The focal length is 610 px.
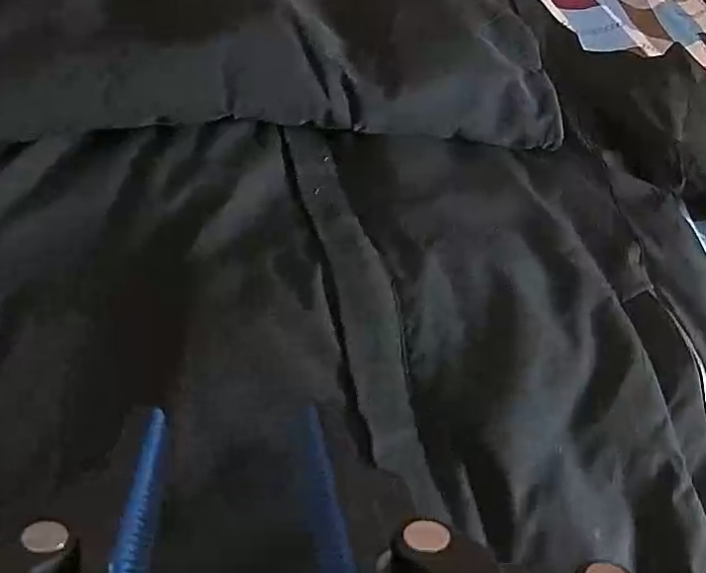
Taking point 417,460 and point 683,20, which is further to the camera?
point 683,20

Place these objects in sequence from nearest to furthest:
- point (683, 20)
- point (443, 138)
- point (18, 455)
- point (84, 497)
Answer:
point (84, 497) < point (18, 455) < point (443, 138) < point (683, 20)

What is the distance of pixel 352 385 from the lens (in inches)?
8.66

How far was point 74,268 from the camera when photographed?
8.45 inches

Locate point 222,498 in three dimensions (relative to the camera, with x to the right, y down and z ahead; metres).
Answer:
(-0.039, 0.067, 0.181)

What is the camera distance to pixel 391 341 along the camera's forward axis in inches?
9.28

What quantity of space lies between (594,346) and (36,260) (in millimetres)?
247

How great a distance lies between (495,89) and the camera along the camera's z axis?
0.331m

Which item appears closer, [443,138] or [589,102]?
[443,138]

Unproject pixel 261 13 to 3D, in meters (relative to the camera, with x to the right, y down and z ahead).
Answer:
(-0.041, -0.135, 0.277)

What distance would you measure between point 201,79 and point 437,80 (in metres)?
0.129

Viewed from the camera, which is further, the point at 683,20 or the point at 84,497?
the point at 683,20

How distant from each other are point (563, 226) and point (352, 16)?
0.165m

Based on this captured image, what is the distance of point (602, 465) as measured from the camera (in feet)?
0.790

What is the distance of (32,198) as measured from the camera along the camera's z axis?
0.224m

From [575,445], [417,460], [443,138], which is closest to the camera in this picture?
[417,460]

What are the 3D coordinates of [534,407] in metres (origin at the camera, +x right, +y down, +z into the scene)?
(0.077, 0.050, 0.244)

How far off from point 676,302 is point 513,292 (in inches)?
4.40

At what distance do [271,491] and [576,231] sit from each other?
0.710 ft

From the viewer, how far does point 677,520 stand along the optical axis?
0.236 meters

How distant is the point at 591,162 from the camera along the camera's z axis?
35.6cm

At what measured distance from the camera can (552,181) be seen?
333 mm

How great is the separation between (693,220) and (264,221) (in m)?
0.353
